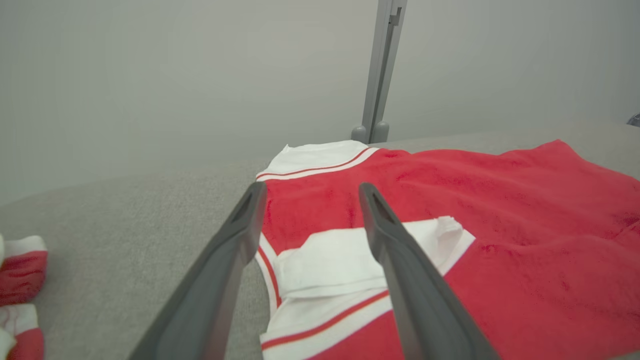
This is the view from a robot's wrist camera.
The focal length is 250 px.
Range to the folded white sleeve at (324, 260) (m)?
0.167 meters
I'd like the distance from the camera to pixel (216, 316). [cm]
5.8 centimeters
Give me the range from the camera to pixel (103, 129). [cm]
50.4 centimeters
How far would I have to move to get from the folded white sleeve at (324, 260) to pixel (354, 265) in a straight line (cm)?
2.1 centimeters
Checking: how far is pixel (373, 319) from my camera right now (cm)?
14.1 centimeters
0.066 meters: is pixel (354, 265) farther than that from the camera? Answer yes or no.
yes
